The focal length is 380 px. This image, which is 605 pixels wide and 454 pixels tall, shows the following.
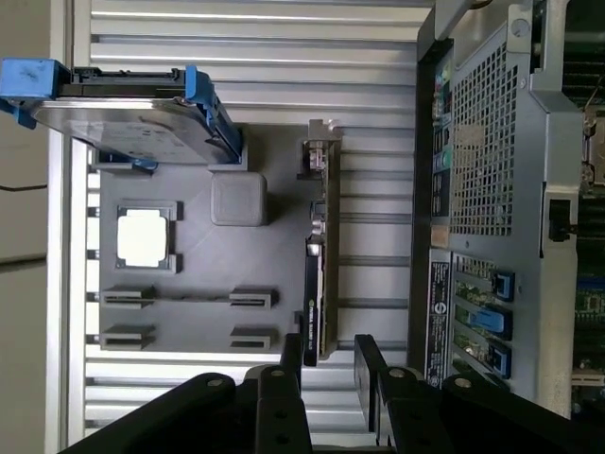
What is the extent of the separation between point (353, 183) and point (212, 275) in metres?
0.153

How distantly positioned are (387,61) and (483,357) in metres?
0.261

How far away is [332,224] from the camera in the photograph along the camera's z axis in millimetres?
333

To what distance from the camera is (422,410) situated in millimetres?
90

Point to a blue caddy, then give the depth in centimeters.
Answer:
(132, 113), 20.1 centimeters

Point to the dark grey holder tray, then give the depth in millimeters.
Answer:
(204, 265), 337 millimeters

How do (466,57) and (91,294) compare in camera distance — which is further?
(91,294)

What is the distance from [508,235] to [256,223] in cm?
13.6

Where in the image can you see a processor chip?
(145, 236)

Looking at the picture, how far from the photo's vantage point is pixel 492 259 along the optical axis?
0.713ft

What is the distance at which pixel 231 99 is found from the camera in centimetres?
34.2

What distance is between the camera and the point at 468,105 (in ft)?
0.836

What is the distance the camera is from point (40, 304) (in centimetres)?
119.5

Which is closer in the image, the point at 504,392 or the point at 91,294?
the point at 504,392

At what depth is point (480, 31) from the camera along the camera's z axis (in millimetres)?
275

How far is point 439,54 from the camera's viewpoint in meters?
0.300

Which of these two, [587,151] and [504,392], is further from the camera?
[587,151]

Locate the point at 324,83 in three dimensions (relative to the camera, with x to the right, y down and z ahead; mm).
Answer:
(20, -135, 341)

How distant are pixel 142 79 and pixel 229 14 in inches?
7.72

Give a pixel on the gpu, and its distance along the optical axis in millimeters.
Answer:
[318, 269], 264 millimeters

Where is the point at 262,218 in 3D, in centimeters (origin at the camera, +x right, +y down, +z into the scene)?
(-2.2, -0.7, 20.1)
